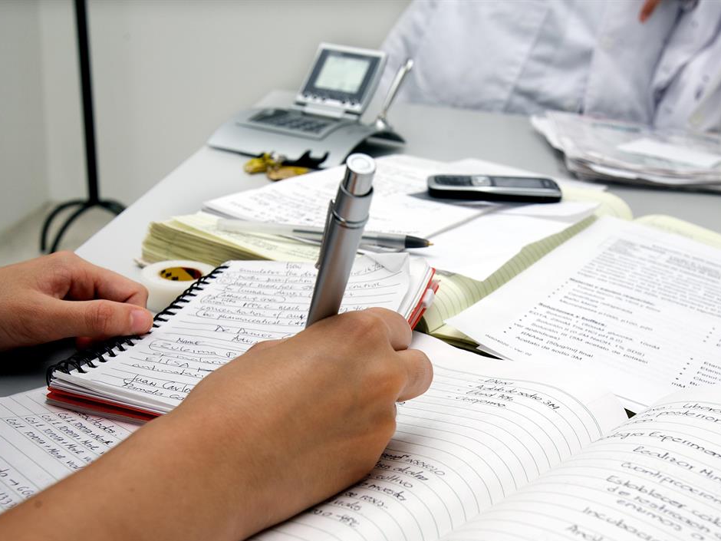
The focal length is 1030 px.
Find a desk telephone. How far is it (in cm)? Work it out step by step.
Pixel: (320, 112)
Edges: (217, 148), (412, 64)
Span in pixels = √((412 - 217)² + (148 - 64)²) = 212 px
True span ≈ 18.3 cm
Distance from the camera = focal length × true span / span in pixels = 1030 × 18.3 / 212 = 88.9 cm
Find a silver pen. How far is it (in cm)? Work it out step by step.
Pixel: (317, 232)
Edges: (217, 224), (431, 243)
Span in pixels = √((431 - 217)² + (243 - 224)²) = 215 px
True span ≈ 12.6 cm
Distance from the camera = focal length × true span / span in pixels = 1030 × 12.6 / 215 = 60.4 cm
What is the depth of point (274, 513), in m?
0.380
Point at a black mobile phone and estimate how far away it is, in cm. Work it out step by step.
Pixel: (495, 188)
Edges: (428, 185), (561, 192)
Span in pixels = √((561 - 428)² + (192 - 185)²) = 133 px
True span ≈ 9.2 cm
Distance from the camera = focal length × true span / span in pixels = 1030 × 9.2 / 133 = 71.2 cm
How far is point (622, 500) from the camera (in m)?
0.377
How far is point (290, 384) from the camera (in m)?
0.389
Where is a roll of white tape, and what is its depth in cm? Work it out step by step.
Pixel: (169, 280)
Edges: (148, 292), (208, 263)
Span in pixels = √((208 - 148)² + (292 - 263)²) = 67 px
True span ≈ 3.5 cm
Distance from the camera = focal length × true span / span in pixels = 1030 × 3.5 / 67 = 53.8 cm
